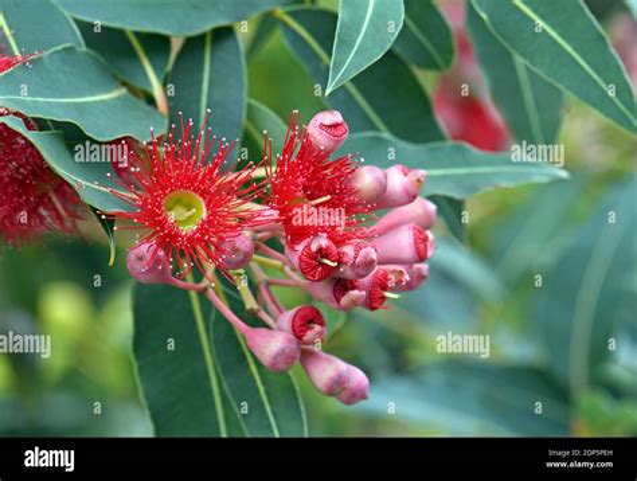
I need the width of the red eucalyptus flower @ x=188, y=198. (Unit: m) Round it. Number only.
0.04
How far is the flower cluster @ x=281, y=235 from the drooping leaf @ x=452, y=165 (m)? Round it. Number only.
0.08
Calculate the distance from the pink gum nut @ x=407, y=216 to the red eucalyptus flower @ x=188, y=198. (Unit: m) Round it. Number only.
0.06
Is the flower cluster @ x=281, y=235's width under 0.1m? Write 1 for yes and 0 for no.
1
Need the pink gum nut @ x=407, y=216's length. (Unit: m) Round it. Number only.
0.02
